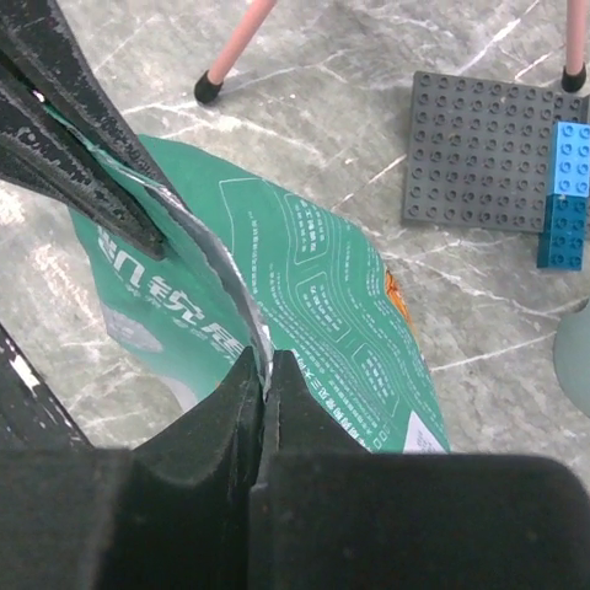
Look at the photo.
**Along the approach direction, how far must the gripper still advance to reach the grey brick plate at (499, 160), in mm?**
Approx. 308 millimetres

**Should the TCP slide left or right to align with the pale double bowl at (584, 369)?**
Right

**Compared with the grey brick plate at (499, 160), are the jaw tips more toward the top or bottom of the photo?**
Bottom

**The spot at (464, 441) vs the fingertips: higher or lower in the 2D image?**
Lower

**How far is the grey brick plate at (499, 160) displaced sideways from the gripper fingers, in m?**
Right: 0.19 metres

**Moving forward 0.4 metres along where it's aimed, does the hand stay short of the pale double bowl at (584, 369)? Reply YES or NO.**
NO

